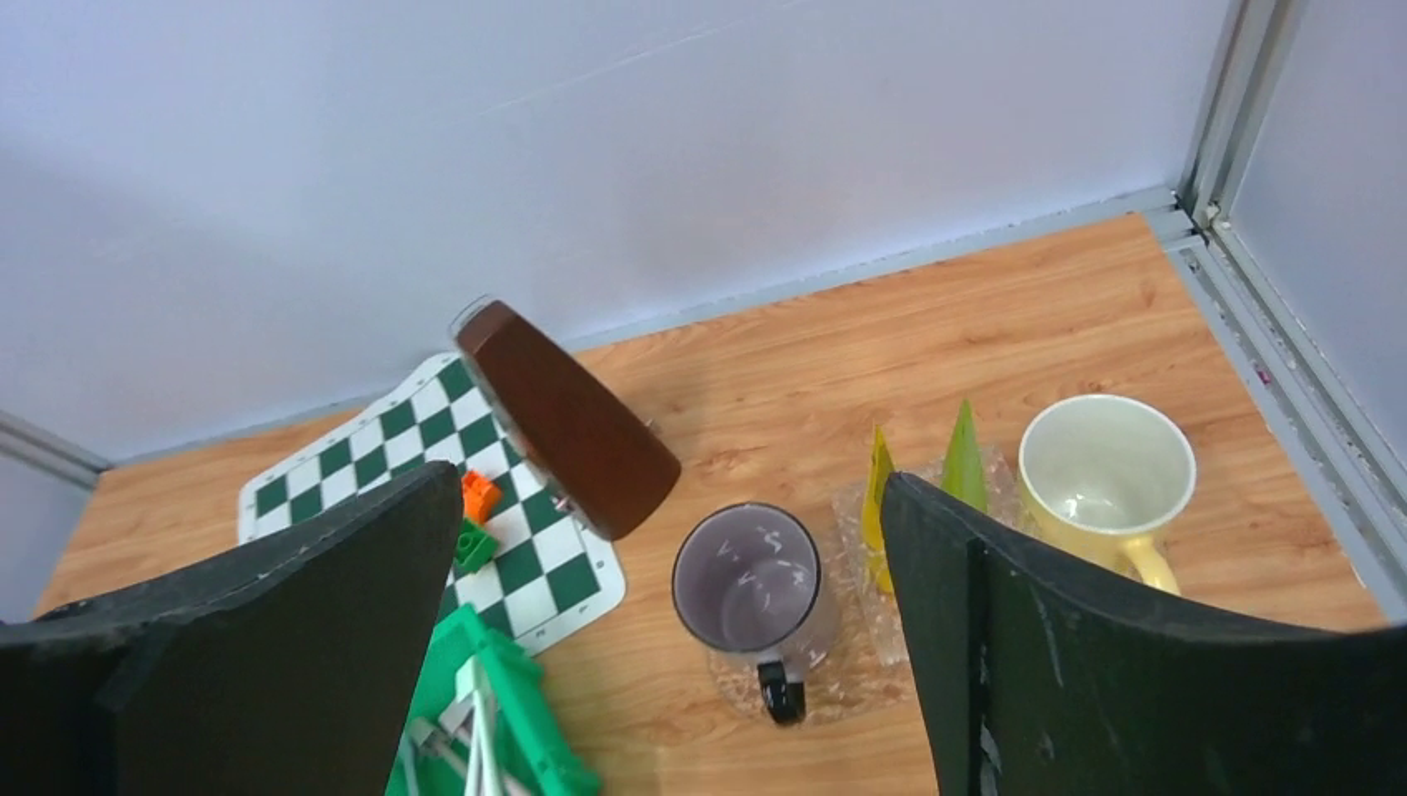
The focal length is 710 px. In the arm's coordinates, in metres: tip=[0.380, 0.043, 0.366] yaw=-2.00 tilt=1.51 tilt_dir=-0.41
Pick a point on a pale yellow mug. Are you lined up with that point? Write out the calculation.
Pale yellow mug: pixel (1105, 451)
Spot straight below the gripper: (881, 759)
Offset right in the picture ~ 0.157 m
Offset up in the picture ~ 0.141 m
Picture right, in the arm's axes = (cos(yaw), sin(yaw)) = (cos(-2.00), sin(-2.00)) = (-0.416, -0.909)
Picture up, in the arm's axes = (-sin(yaw), cos(yaw)) = (0.909, -0.416)
Move = offset right * picture right + offset up * picture up = 0.157 * (-0.416, -0.909) + 0.141 * (0.909, -0.416) = (0.063, -0.201) m
New position = tip + move = (0.380, 0.043) + (0.063, -0.201) = (0.443, -0.158) m
Length of the move = sqrt(0.063**2 + (-0.201)**2) = 0.211 m
Lined up (within 0.02 m)? 0.211 >= 0.02, so no
